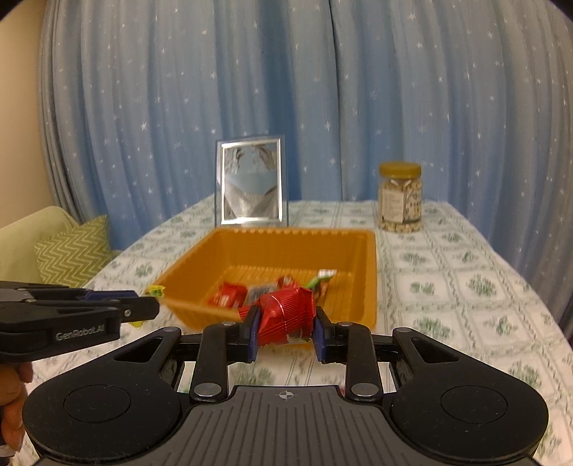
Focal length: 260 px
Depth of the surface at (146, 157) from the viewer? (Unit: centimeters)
89.9 cm.
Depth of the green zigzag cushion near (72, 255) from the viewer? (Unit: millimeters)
805 mm.
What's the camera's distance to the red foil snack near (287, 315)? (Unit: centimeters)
12.4 cm.
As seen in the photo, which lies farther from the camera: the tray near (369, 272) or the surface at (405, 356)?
The tray near (369, 272).
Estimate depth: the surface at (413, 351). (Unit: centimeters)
7.1 cm.
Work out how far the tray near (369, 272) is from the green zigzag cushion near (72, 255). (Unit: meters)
1.061 m.
